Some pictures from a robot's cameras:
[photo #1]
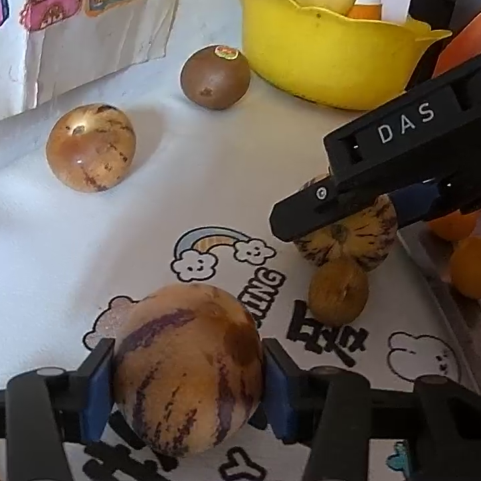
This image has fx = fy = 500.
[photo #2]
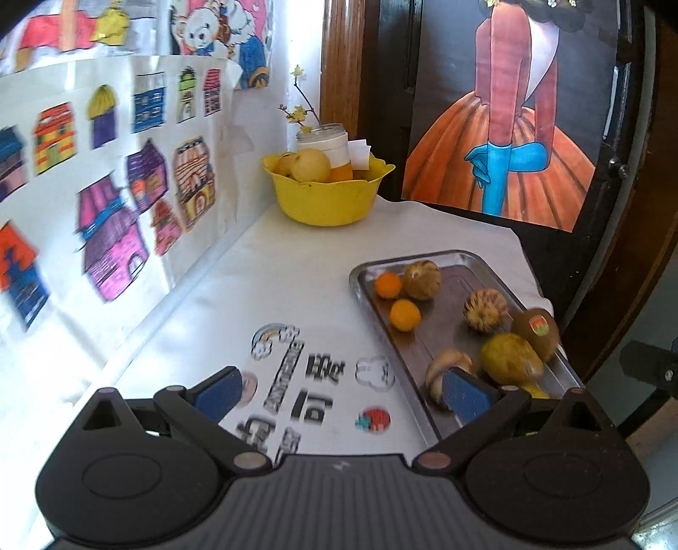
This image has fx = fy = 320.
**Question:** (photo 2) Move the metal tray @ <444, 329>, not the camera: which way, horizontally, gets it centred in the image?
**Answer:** left

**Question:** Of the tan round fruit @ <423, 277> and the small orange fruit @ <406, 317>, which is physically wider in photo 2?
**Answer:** the tan round fruit

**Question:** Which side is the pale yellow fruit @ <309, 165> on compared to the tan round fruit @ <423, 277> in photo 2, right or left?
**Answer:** left

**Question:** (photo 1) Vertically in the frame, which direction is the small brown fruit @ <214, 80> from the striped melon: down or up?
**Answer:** up

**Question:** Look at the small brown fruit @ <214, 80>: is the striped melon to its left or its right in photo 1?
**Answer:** right

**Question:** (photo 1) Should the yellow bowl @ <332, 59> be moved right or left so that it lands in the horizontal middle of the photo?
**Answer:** left

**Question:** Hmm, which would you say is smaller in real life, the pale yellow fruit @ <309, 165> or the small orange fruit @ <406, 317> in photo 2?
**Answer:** the small orange fruit

